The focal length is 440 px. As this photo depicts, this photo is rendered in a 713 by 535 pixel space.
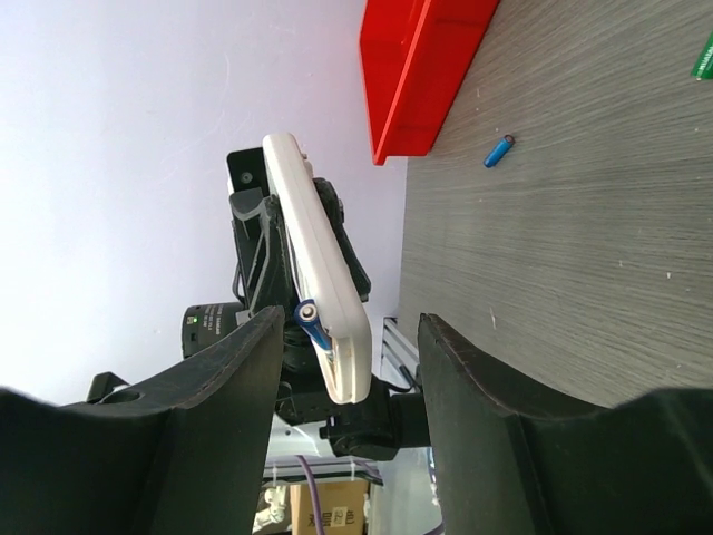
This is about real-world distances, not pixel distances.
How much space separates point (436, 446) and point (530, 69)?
1.190 ft

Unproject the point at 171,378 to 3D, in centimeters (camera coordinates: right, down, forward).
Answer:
(-3.7, 2.2, 8.5)

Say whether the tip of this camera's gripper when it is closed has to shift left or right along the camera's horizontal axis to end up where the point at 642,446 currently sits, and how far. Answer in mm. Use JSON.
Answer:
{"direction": "right", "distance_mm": 28}

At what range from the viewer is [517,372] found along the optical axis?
0.092m

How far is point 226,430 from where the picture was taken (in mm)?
85

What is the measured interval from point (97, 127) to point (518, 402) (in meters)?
0.775

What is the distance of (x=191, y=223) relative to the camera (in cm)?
71.8

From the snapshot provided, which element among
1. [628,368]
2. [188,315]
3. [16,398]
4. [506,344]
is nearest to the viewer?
[16,398]

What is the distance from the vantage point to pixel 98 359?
0.722 m

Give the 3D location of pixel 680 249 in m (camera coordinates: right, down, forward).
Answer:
(0.174, -0.010, 0.234)

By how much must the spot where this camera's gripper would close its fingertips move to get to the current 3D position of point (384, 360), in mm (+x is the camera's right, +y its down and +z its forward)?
(50, 149, 631)

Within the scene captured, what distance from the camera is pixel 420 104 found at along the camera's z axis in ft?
1.712

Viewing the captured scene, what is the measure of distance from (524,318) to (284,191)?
27.0 centimetres

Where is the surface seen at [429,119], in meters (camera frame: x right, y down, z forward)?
(0.090, -0.186, 0.550)

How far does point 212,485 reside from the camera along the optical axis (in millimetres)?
77

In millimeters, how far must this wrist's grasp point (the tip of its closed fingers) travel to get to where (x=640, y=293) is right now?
203

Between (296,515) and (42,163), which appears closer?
(42,163)

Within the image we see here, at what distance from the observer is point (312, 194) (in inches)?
7.31

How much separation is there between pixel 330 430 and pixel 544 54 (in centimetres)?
40.4

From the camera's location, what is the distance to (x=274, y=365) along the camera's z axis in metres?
0.133

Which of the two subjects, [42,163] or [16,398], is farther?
[42,163]

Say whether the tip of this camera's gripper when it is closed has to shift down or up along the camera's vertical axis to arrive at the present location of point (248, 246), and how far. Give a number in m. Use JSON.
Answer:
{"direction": "up", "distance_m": 0.031}

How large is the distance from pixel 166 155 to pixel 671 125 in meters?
0.670

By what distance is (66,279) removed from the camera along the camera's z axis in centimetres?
69.4

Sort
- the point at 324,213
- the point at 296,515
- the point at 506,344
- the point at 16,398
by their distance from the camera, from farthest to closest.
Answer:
the point at 296,515, the point at 506,344, the point at 324,213, the point at 16,398

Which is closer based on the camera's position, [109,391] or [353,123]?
[109,391]

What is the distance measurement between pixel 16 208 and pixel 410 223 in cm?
61.1
